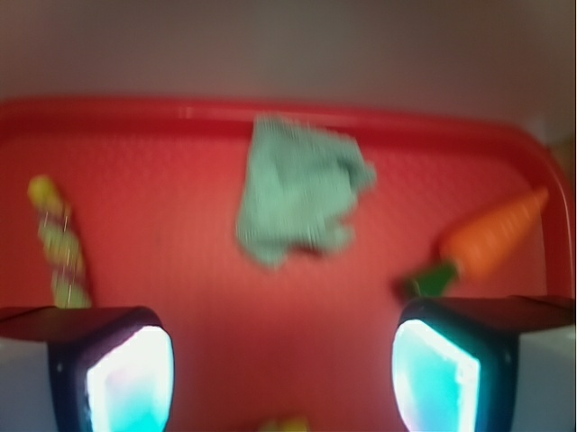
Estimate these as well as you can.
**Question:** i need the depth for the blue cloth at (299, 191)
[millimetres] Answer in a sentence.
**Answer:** The depth is 153 mm.

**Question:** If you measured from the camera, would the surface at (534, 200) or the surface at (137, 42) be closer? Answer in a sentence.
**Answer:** Pretty sure it's the surface at (137, 42).

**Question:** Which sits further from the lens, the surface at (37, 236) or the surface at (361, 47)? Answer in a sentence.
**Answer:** The farther one is the surface at (37, 236).

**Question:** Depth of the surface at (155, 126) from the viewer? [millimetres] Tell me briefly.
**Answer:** About 176 mm from the camera.

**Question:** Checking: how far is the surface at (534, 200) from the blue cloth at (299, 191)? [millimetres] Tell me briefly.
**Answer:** About 147 mm.

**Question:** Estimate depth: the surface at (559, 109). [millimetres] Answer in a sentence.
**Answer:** I'd say 163 mm.

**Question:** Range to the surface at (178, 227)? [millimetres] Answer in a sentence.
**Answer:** It's about 170 mm away.

